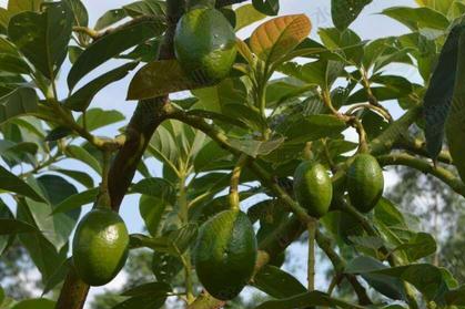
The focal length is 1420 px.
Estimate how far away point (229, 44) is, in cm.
142.3
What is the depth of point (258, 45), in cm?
155.2
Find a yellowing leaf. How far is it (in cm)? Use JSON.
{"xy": [279, 37], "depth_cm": 154.4}
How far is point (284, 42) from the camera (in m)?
1.548
